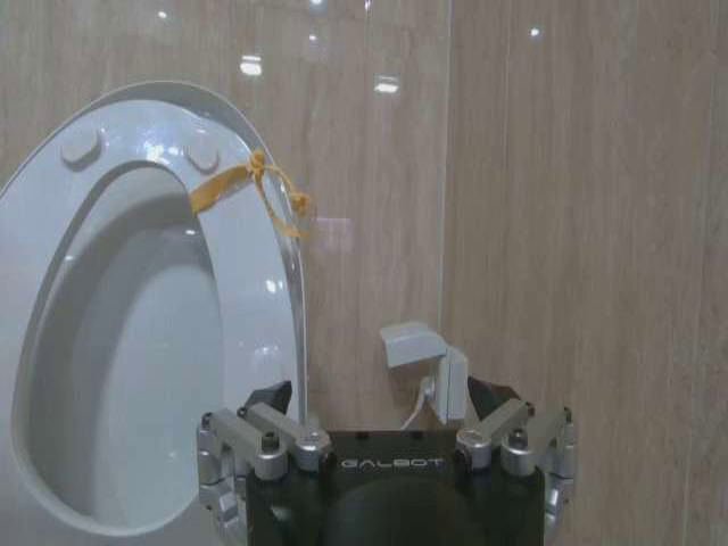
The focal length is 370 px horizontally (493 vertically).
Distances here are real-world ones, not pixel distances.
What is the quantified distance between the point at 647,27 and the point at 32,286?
2.167 ft

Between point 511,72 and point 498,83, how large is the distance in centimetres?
4.5

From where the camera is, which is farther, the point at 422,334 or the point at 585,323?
the point at 422,334

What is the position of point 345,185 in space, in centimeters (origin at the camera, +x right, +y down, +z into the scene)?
(-4.7, -14.4, 77.0)

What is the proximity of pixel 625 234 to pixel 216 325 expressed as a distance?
484 mm

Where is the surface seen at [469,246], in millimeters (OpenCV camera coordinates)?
(213, -49, 770)

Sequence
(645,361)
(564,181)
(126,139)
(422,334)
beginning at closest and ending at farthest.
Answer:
(645,361) → (126,139) → (564,181) → (422,334)

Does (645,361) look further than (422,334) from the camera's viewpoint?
No

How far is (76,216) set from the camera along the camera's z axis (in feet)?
1.30

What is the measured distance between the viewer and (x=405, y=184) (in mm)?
788

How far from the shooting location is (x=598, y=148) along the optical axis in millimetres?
423

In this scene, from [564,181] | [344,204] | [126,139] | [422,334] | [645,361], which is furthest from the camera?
[344,204]

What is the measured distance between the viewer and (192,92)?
1.658 ft

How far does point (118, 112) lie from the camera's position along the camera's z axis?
0.42 m

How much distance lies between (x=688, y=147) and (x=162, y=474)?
611 millimetres

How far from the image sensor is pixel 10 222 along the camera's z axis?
386mm

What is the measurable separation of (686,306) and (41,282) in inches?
24.52

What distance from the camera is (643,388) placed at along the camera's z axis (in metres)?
0.35

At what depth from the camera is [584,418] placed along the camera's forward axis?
429mm

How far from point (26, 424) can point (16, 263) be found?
126 millimetres

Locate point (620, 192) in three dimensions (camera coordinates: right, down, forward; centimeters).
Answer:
(27.1, -6.8, 38.9)

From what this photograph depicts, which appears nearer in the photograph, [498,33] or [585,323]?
[585,323]

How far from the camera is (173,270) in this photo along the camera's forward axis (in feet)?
1.56
